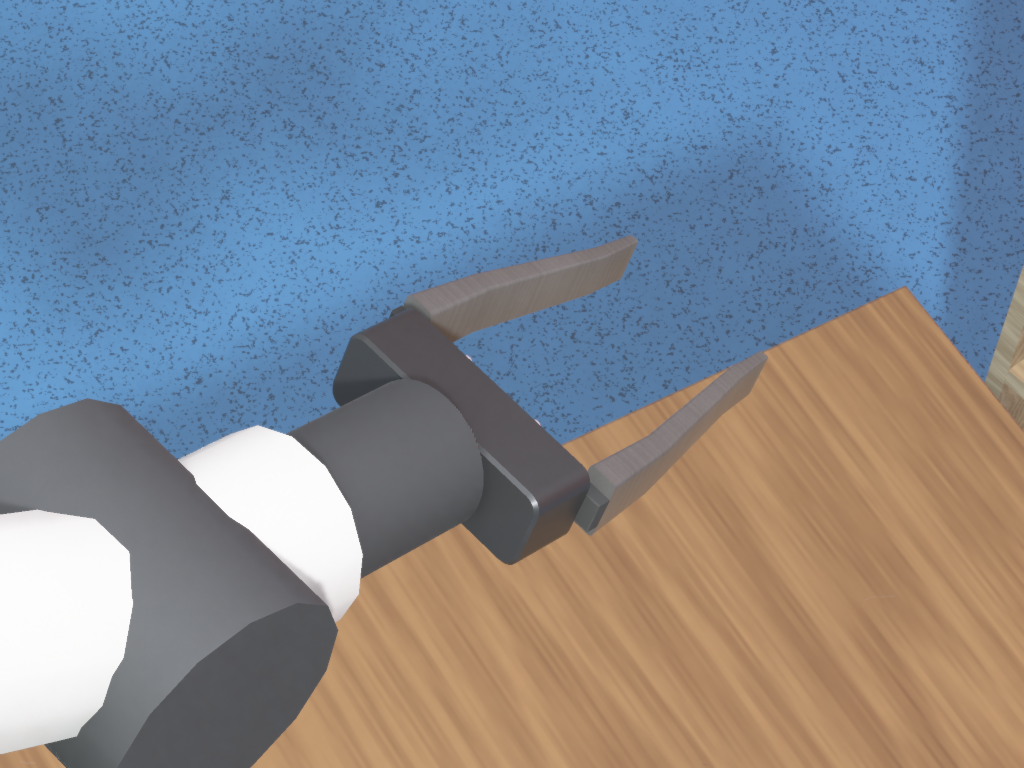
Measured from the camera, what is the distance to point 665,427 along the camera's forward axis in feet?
3.537

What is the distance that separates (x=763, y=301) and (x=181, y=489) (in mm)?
1595

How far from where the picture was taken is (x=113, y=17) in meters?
2.632

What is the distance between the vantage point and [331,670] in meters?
1.425

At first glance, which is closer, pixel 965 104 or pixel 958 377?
pixel 958 377

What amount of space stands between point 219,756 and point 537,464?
0.154 metres

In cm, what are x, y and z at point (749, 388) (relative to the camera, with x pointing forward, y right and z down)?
(113.1, 8.6, 0.2)

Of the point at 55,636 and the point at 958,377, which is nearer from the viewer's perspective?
the point at 55,636

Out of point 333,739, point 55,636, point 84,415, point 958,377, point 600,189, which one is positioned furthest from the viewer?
point 600,189

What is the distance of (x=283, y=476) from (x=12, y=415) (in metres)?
1.456

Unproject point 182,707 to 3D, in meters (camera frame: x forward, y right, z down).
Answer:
(0.911, -0.096, 0.094)

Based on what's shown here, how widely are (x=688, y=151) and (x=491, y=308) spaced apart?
4.913 ft

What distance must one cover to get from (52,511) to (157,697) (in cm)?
6.7

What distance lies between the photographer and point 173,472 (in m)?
0.952

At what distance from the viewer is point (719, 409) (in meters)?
1.111

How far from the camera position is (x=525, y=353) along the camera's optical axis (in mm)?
2460

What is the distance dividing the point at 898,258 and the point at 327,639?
1.637 meters

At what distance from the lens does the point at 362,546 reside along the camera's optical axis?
0.994 meters

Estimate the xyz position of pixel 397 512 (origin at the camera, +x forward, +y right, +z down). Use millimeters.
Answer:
(1003, -37, 41)

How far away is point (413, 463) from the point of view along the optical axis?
100.9cm

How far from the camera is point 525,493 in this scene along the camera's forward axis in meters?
1.026

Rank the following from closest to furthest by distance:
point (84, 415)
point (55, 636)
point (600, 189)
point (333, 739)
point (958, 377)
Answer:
1. point (55, 636)
2. point (84, 415)
3. point (333, 739)
4. point (958, 377)
5. point (600, 189)
